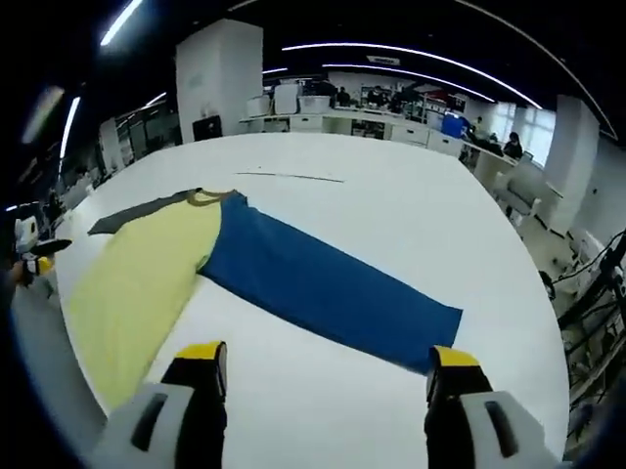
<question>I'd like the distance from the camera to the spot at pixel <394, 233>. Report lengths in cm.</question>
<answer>29 cm or so.</answer>
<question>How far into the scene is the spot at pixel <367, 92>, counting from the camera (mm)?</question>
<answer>It's roughly 4215 mm from the lens.</answer>
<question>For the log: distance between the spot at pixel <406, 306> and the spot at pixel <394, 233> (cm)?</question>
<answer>About 13 cm apart.</answer>
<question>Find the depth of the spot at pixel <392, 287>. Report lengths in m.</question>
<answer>It's about 0.21 m away.</answer>
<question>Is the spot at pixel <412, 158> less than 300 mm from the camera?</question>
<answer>no</answer>
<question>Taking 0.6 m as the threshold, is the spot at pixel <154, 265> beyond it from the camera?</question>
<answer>no</answer>
